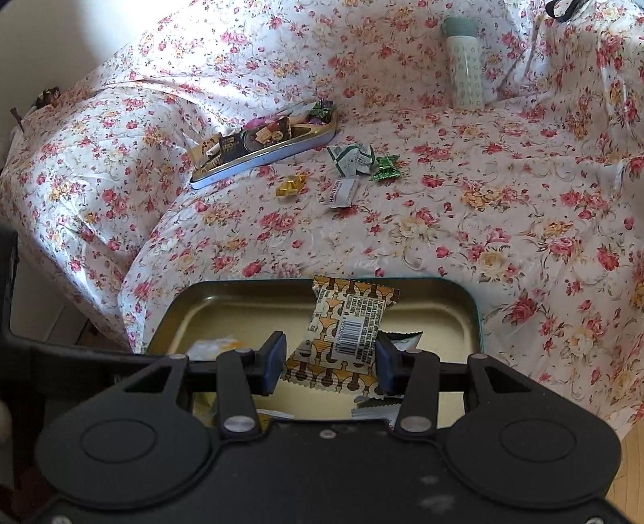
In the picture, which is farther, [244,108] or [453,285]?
[244,108]

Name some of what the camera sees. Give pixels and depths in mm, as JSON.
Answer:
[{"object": "yellow candy", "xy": [290, 185], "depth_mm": 399}, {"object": "green packet", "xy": [384, 167], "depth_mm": 354}, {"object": "pale bottle", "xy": [464, 68], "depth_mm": 407}, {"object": "white packet", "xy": [340, 192], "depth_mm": 344}, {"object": "floral cloth", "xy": [442, 225], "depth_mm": 277}, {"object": "barcode", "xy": [350, 322], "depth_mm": 134}]

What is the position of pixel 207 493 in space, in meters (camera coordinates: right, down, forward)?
(-0.020, 0.038, 0.036)

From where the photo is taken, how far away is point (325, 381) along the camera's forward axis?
0.410 feet

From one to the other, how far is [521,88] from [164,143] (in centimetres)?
70.2

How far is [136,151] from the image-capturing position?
461mm

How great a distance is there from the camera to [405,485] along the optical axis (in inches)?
1.55

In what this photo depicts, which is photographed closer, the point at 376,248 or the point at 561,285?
the point at 561,285

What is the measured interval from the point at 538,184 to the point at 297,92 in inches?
20.73

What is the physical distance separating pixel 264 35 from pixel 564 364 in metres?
0.667

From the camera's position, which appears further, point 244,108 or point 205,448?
point 244,108

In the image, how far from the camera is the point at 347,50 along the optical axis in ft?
1.571

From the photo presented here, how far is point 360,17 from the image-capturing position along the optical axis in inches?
15.58

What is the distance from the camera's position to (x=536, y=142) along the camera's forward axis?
32.0 centimetres

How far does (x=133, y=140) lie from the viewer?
1.510ft

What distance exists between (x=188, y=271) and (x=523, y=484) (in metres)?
0.393

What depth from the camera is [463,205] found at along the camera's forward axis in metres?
0.285

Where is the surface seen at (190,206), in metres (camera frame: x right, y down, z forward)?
(-0.238, -0.099, 0.469)
